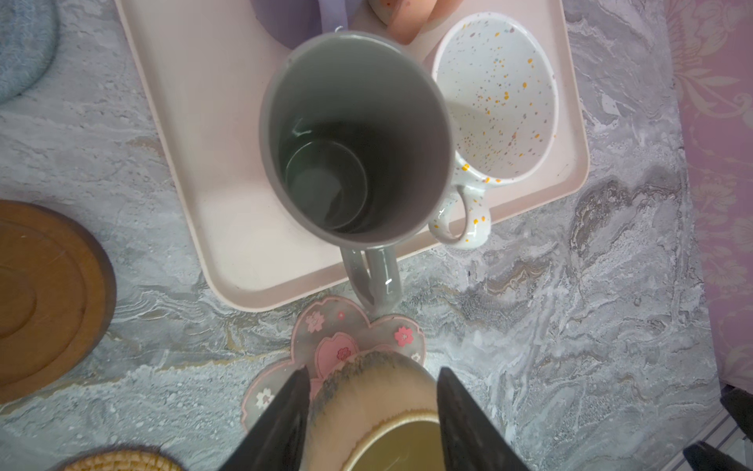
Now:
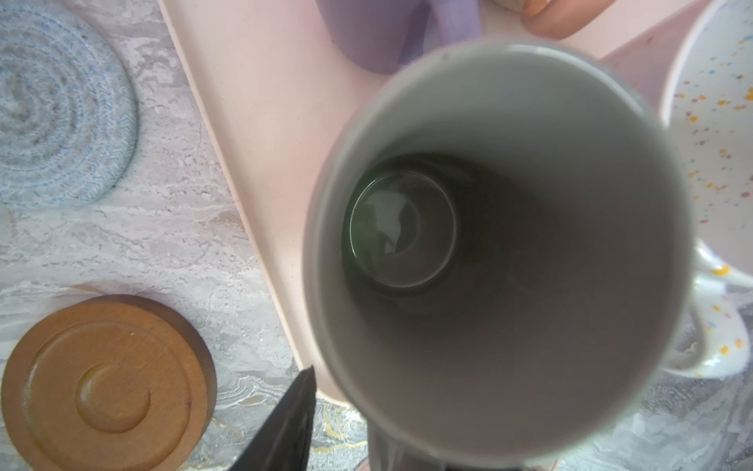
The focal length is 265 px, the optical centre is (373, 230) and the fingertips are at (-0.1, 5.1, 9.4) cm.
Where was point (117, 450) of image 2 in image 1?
out of view
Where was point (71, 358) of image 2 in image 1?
out of view
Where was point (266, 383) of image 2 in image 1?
[170, 298]
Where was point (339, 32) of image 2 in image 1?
[261, 14]
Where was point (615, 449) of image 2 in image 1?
[462, 358]
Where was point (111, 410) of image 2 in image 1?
out of view
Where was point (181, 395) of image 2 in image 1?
[75, 301]
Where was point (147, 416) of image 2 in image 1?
[29, 323]
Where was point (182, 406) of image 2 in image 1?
[74, 313]
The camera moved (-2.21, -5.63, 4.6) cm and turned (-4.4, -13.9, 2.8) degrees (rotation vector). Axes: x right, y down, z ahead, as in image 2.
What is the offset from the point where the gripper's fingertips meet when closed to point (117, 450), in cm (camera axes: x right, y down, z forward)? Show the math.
Same point in image 1: out of view, so can't triangulate
Estimated depth: about 15.4 cm
Right of the camera: about -14.9 cm
Down from the camera: about 12.0 cm
From the fingertips = (right, down, depth) - fingertips = (-14.9, 12.0, 15.4) - (-0.1, 5.1, 9.4) = (-14.8, 6.9, 6.0) cm
Would closing now pinch that exact spot? no
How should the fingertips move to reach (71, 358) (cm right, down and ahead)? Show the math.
Same point in image 1: out of view, so can't triangulate
Estimated depth: about 14.8 cm
Right of the camera: about -16.9 cm
Down from the camera: about 6.7 cm
From the fingertips = (right, down, depth) - fingertips = (-16.9, 6.7, 14.8) - (-0.1, 5.1, 9.4) = (-16.8, 1.6, 5.4) cm
Would closing now pinch that exact spot? no
